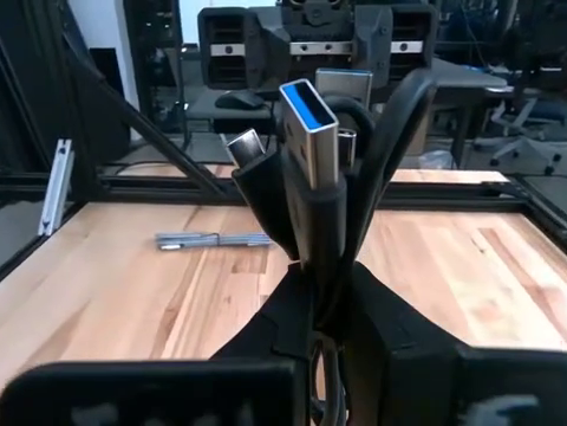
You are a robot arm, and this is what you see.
[INFO] the blue-tongued plug at [308, 118] depth: 79 mm
[INFO] the spot at [30, 320] camera range: 397 mm
[INFO] the spot at [223, 187] distance to camera: 636 mm
[INFO] how much farther the spot at [162, 253] is than the spot at [271, 219]: 396 mm
